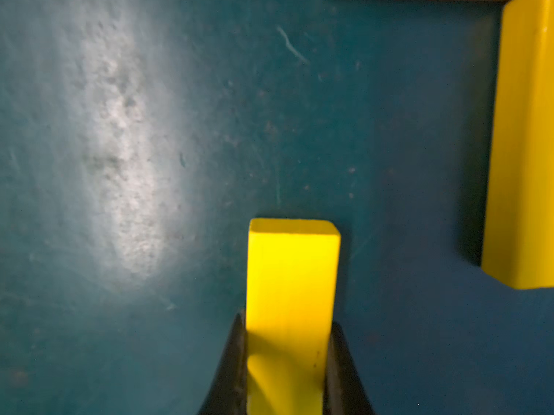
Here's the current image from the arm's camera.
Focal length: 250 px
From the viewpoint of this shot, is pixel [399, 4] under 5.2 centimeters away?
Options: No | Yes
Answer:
No
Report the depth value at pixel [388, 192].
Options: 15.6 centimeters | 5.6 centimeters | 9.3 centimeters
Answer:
9.3 centimeters
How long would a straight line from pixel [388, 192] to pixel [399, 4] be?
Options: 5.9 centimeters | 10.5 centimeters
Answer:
5.9 centimeters
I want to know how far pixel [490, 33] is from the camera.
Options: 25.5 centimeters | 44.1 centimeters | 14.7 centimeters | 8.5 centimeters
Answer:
8.5 centimeters
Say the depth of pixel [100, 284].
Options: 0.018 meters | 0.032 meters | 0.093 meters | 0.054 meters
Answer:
0.093 meters
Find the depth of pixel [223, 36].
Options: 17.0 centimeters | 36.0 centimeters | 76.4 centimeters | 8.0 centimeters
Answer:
8.0 centimeters
